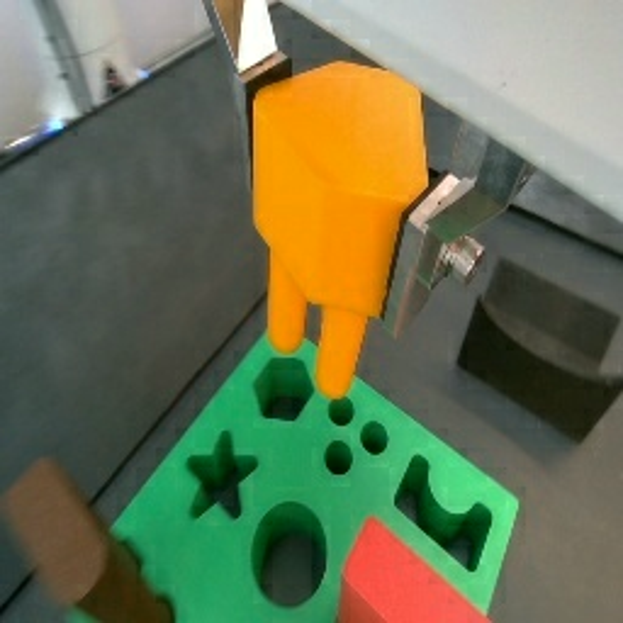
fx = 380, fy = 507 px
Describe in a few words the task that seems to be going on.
Inserting a pronged piece into a shape-sorting board

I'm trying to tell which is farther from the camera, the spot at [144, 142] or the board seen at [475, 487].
the spot at [144, 142]

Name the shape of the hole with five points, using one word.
Star

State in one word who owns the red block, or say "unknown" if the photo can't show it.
Unknown

